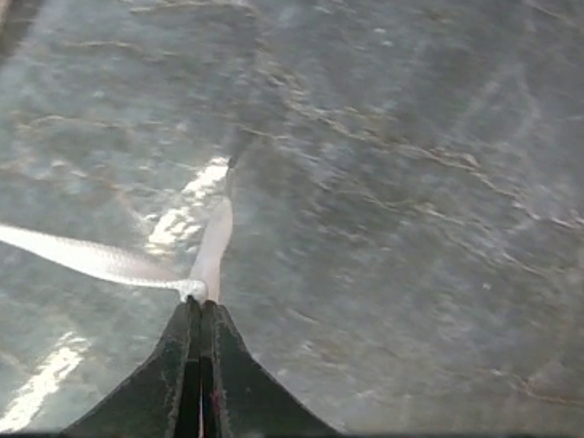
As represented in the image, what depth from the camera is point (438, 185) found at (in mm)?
204

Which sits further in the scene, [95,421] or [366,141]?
[366,141]

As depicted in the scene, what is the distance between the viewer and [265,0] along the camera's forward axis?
0.179 m

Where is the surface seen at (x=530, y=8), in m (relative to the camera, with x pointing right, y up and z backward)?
(0.065, 0.058, -0.182)

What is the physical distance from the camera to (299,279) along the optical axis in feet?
0.718

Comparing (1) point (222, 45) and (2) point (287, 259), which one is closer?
(1) point (222, 45)

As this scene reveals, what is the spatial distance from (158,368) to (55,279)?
0.442 feet

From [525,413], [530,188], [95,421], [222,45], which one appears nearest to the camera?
[95,421]

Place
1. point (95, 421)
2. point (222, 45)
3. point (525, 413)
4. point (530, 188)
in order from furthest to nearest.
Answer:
point (525, 413) → point (530, 188) → point (222, 45) → point (95, 421)

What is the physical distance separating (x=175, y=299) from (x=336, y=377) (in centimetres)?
6.7

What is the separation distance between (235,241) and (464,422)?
0.379ft

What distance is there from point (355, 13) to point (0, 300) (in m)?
0.159

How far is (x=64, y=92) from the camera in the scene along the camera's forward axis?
18.8 centimetres

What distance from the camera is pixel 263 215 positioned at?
0.208 m

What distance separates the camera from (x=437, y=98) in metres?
0.192

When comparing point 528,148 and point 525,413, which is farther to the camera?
point 525,413

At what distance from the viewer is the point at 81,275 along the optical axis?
21.7cm

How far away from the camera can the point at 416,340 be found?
23.0cm

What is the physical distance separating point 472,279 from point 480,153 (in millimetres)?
45

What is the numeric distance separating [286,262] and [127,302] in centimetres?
6.0

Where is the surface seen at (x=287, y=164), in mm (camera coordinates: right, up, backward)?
(-2, 17, -200)

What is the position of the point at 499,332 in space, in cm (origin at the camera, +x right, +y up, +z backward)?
(7.2, -4.0, -22.9)

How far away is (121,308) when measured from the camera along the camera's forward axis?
22.3cm
